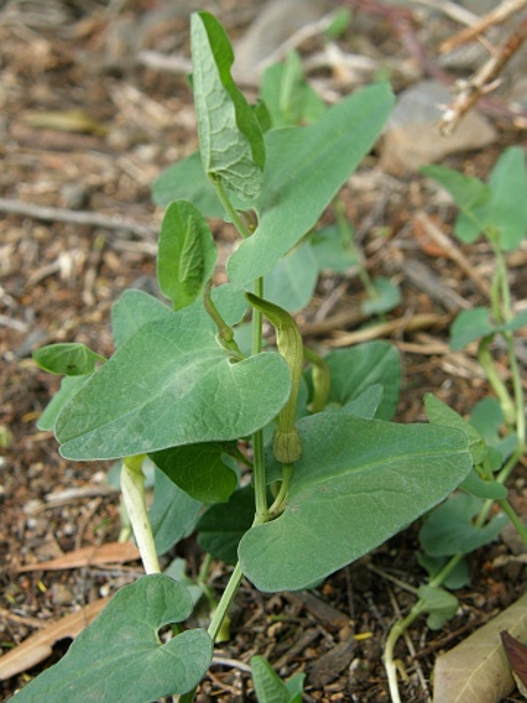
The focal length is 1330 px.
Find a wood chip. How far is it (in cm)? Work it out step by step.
Pixel: (88, 557)
Endpoints: (18, 568), (138, 549)
Apparent size = √((138 - 18)² + (568 - 549)²) = 121 px
Real size ≈ 3.6 cm
Distance = focal length · real size / apparent size = 1330 · 3.6 / 121 = 39.6 cm
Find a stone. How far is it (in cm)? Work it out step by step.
Pixel: (423, 131)
Endpoints: (379, 144), (485, 117)
Apparent size = √((485 - 379)² + (144 - 117)²) = 109 px
Real size ≈ 4.6 cm
Distance = focal length · real size / apparent size = 1330 · 4.6 / 109 = 56.1 cm
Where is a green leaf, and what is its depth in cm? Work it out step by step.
Pixel: (173, 390)
Endpoints: (56, 428), (281, 358)
Apparent size = √((281 - 56)² + (428 - 358)²) = 236 px
Real size ≈ 5.3 cm
Distance = focal length · real size / apparent size = 1330 · 5.3 / 236 = 29.9 cm
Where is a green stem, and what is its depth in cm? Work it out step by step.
Pixel: (258, 434)
Endpoints: (258, 279), (264, 522)
Apparent size = √((264 - 258)² + (522 - 279)²) = 243 px
Real size ≈ 5.8 cm
Distance = focal length · real size / apparent size = 1330 · 5.8 / 243 = 31.7 cm
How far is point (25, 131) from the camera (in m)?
0.60
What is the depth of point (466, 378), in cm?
44.8
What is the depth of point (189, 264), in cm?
32.9
